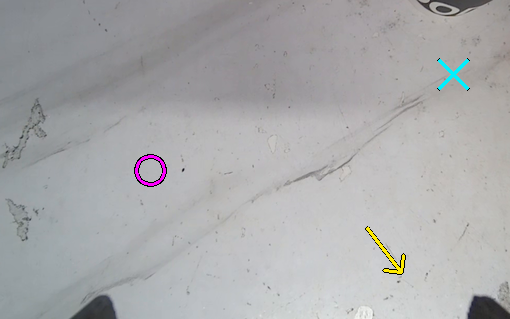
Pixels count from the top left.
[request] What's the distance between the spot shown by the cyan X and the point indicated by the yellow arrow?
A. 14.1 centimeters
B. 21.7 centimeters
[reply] A.
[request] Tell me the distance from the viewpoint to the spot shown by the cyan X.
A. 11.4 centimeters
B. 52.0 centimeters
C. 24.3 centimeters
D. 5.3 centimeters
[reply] C.
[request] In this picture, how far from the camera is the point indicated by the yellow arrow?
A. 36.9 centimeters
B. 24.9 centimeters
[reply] B.
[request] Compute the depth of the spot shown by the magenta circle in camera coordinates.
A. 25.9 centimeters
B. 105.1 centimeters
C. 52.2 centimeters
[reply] A.
